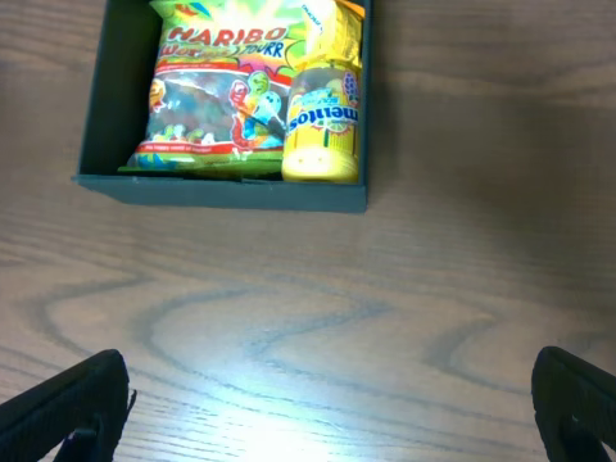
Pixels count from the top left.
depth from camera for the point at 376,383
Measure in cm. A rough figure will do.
about 31 cm

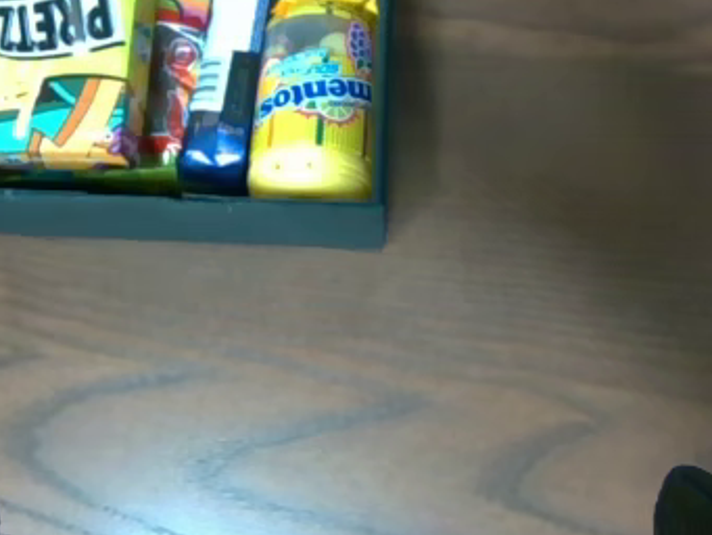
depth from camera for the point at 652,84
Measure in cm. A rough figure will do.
about 35 cm

